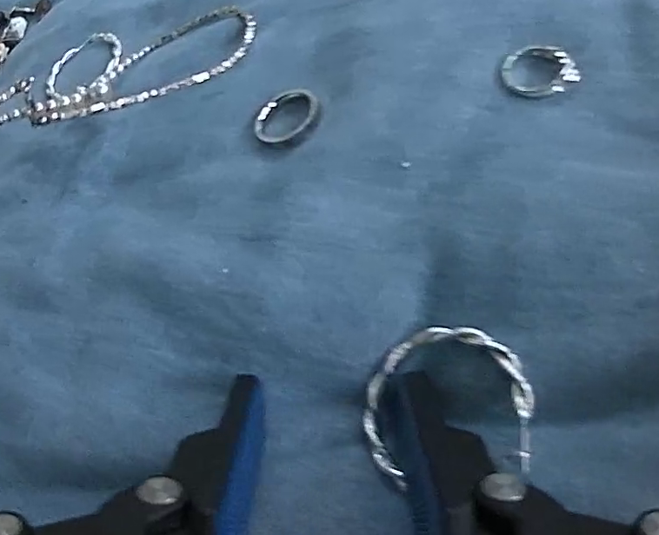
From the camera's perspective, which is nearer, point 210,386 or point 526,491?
point 526,491

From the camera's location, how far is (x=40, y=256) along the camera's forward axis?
0.539 feet

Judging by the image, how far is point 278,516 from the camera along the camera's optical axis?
0.106 m

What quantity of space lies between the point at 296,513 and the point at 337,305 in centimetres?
4.8

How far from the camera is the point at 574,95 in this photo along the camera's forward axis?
129 millimetres

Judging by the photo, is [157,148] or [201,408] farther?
[157,148]

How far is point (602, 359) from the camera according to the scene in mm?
99

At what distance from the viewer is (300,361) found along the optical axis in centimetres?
12.1

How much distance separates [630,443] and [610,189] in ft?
0.194

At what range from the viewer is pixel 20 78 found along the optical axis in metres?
0.225

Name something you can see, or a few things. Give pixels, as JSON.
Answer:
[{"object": "twisted silver hoop", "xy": [476, 352]}]

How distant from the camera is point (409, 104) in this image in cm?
14.4

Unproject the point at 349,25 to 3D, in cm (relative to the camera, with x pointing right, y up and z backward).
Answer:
(0.7, 8.1, -16.7)

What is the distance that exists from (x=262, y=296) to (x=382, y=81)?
7.3 cm

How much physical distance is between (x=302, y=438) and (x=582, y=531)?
0.207 ft

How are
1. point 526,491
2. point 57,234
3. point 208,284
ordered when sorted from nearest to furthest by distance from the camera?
point 526,491, point 208,284, point 57,234

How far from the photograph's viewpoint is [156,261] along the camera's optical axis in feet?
0.481

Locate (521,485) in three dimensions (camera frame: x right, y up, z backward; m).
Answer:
(0.032, -0.037, -0.080)
